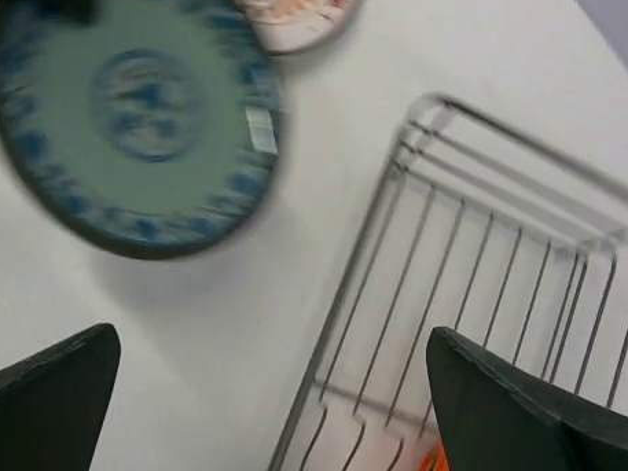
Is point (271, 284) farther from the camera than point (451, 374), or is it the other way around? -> point (271, 284)
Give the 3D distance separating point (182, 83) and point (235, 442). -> ~27.5 centimetres
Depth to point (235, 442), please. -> ~41.1 centimetres
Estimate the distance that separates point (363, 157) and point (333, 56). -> ~9.3 centimetres
